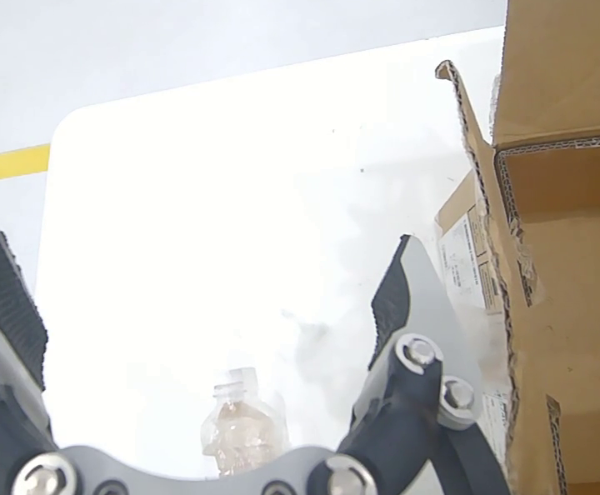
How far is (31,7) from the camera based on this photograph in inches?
50.95

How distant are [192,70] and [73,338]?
101.6 cm

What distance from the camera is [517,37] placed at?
0.228 meters

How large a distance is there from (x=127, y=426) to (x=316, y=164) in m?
0.342

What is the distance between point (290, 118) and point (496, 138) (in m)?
0.235

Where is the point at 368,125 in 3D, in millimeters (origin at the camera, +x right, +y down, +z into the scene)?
(72, -129, 441)

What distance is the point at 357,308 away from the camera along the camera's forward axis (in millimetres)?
407

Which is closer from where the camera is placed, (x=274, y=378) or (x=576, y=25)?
(x=576, y=25)

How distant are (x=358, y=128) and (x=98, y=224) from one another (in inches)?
12.53

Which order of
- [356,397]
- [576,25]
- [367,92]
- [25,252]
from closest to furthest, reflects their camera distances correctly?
[576,25]
[356,397]
[367,92]
[25,252]

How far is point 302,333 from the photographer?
0.405 metres

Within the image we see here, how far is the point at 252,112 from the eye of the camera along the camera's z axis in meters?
0.455

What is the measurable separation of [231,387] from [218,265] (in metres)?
0.124

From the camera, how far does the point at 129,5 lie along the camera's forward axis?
125.1cm

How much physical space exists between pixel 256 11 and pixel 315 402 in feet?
3.966

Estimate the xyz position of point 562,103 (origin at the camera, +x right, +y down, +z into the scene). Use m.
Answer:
(0.146, -0.081, 0.251)

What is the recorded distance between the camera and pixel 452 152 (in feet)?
1.407

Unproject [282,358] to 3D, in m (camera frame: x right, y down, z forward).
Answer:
(-0.018, 0.108, 0.402)

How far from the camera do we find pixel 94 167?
460mm

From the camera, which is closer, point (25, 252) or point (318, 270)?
point (318, 270)

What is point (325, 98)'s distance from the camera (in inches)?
17.73

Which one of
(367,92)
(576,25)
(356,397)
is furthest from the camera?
(367,92)
